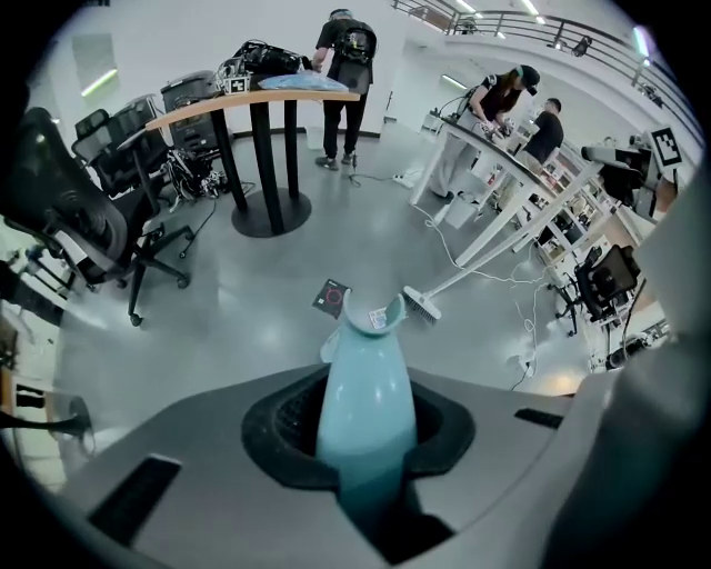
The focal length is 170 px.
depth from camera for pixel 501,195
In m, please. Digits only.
2.43
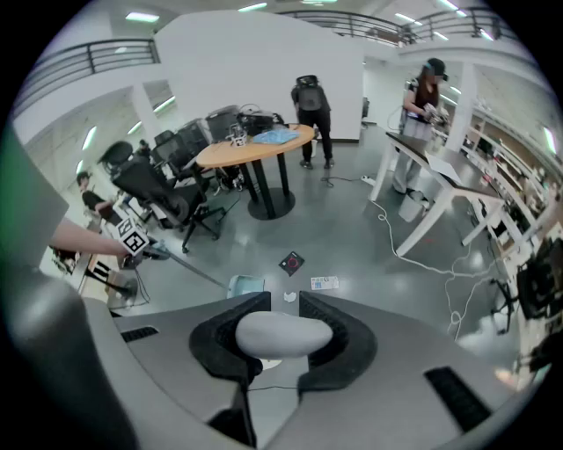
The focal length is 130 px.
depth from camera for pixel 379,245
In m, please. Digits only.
1.05
